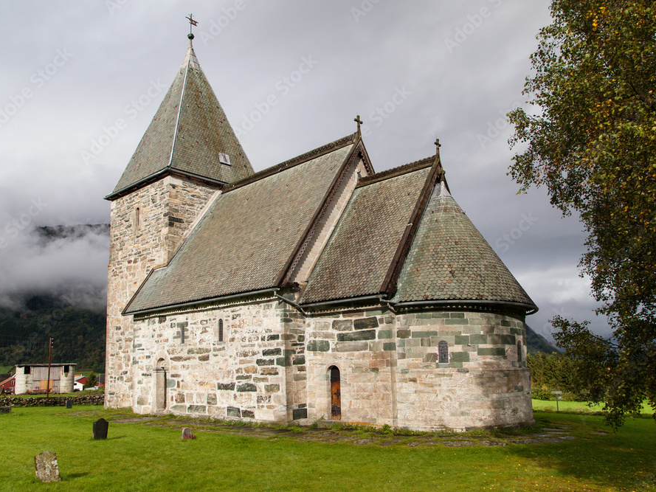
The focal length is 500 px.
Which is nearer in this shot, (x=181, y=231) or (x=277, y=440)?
(x=277, y=440)

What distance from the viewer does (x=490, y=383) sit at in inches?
548

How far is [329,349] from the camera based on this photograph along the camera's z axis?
15942mm

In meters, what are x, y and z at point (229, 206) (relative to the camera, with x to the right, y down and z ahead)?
(-4.79, -1.92, 23.90)

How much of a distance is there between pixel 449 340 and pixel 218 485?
303 inches

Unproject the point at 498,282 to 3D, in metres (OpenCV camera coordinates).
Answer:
(4.99, 1.08, 14.68)

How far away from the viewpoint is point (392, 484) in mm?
8785

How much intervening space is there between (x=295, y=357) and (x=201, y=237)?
9475 millimetres

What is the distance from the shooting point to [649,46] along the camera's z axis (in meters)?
7.98

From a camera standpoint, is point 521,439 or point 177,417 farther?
point 177,417

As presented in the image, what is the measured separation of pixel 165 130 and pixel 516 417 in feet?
71.8

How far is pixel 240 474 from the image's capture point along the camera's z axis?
374 inches

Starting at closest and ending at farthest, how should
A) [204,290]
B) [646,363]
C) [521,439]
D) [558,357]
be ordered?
[646,363] < [558,357] < [521,439] < [204,290]

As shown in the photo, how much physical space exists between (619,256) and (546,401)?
21.7 metres

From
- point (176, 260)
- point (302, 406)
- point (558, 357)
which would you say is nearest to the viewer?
point (558, 357)

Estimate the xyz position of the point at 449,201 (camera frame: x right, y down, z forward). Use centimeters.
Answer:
(411, -152, 1692)

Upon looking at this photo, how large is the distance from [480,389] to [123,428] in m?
11.6

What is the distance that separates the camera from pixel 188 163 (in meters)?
25.0

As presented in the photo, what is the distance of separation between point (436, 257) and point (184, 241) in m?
13.6

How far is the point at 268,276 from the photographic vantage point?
1662 centimetres

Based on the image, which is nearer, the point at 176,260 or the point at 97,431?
the point at 97,431

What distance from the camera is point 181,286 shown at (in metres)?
20.4

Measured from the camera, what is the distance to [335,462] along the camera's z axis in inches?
413
